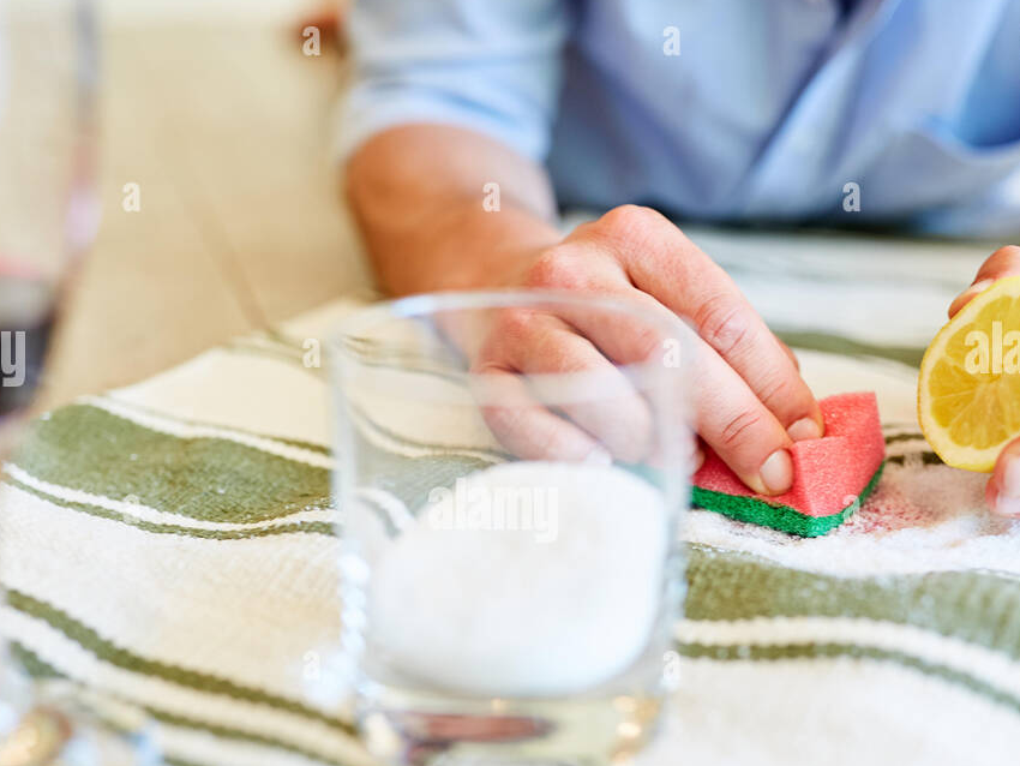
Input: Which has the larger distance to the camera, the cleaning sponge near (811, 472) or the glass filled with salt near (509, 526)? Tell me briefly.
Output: The cleaning sponge is further.
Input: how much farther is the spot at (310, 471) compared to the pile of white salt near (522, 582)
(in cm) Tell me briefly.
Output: The gap is 15.2 cm.
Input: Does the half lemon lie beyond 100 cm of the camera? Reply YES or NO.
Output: NO
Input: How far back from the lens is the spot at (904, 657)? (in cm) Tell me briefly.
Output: Maybe 46.5 cm.
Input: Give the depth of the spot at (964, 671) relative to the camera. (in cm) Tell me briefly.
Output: That's 46.4 cm.
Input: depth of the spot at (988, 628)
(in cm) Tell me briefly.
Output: Estimated at 47.5 cm.
